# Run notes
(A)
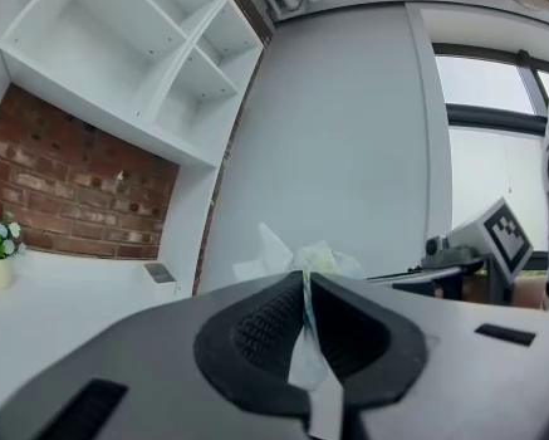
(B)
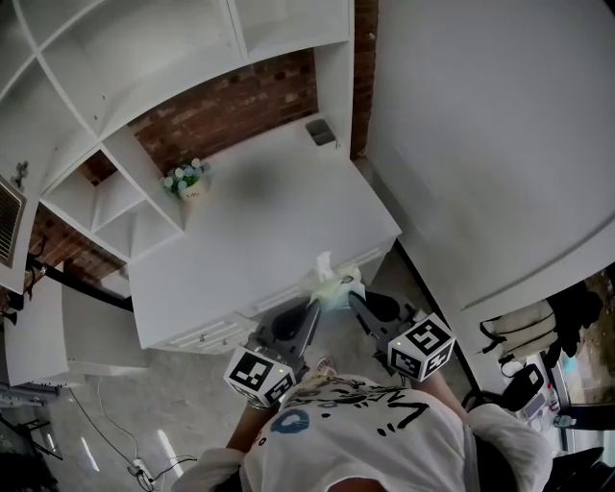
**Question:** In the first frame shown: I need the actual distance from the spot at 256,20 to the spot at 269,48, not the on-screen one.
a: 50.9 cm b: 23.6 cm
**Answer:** b

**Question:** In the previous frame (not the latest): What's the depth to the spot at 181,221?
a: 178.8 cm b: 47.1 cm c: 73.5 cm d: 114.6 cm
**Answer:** c

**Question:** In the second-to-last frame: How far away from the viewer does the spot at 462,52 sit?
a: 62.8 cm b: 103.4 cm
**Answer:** a

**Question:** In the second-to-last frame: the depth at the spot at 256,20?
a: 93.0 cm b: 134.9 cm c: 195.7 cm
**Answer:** a

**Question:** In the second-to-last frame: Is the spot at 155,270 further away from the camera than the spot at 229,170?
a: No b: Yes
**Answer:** a

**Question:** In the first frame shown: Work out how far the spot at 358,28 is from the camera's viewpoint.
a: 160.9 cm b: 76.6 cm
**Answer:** b

